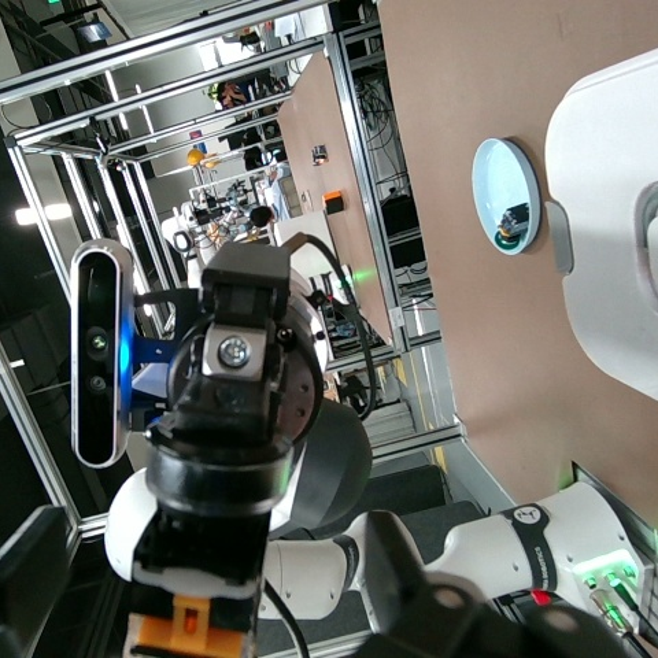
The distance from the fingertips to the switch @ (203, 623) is 0.117 m.
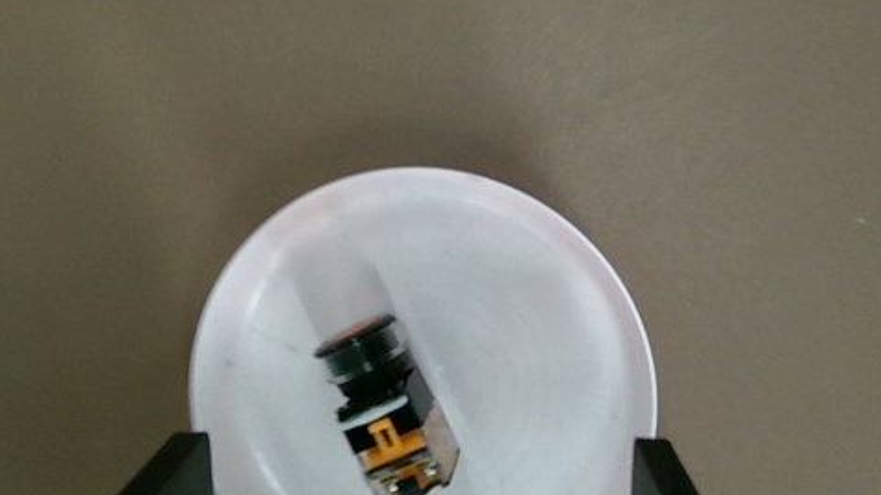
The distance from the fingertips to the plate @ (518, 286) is 0.127 m.
